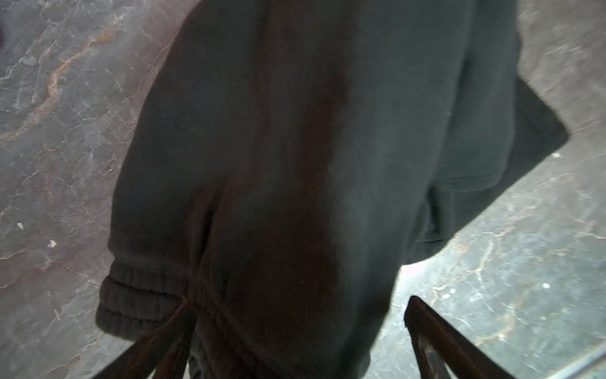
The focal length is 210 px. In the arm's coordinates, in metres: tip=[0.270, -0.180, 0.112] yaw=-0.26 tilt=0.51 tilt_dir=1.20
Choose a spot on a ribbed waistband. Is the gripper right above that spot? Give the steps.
Ribbed waistband: at (137, 305)
Where the gripper would land: (291, 251)
Gap right in the image ~ -0.091 m
Gap up in the image ~ -0.010 m
Image right, in the arm's axes = (cos(yaw), sin(yaw)) = (cos(-0.26), sin(-0.26)) = (0.966, -0.257)
Image up, in the arm's axes = (-sin(yaw), cos(yaw)) = (0.257, 0.966)
Move = gap right * image right + gap up * image up = -0.091 * (0.966, -0.257) + (-0.010) * (0.257, 0.966) = (-0.090, 0.014) m
New position = tip + move = (0.270, -0.180) + (-0.090, 0.014) = (0.180, -0.166) m
Distance to move = sqrt((-0.090)**2 + 0.014**2) = 0.091 m
Lined up (within 0.02 m)? 0.091 >= 0.02, so no
